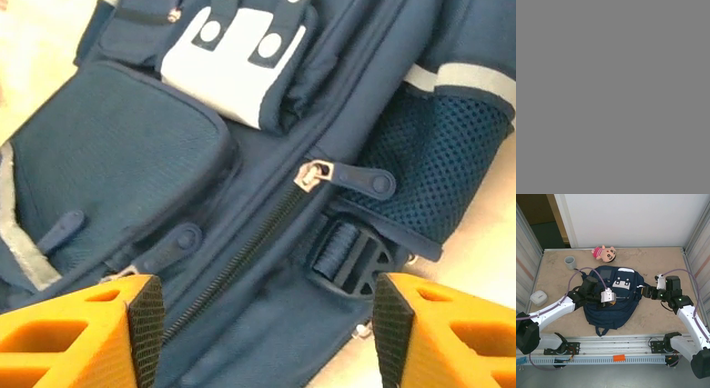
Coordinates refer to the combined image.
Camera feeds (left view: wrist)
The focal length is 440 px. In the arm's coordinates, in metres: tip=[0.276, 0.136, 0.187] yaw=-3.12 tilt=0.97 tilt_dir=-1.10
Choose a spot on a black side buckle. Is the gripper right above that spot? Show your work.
Black side buckle: pixel (352, 256)
Spot straight below the gripper: (446, 302)
Error right in the image ≈ -0.022 m
Error up in the image ≈ 0.018 m
Image right, in the arm's axes = (cos(yaw), sin(yaw)) = (cos(-3.12), sin(-3.12)) = (-1.000, -0.022)
Image up, in the arm's axes = (-sin(yaw), cos(yaw)) = (0.022, -1.000)
Move = error right × image right + error up × image up = -0.022 × (-1.000, -0.022) + 0.018 × (0.022, -1.000) = (0.022, -0.018) m
New position = tip + move = (0.276, 0.136) + (0.022, -0.018) = (0.298, 0.118) m
Length of the move = √(0.022² + (-0.018)²) = 0.028 m
Lined up (within 0.02 m)? 0.028 ≥ 0.02, so no
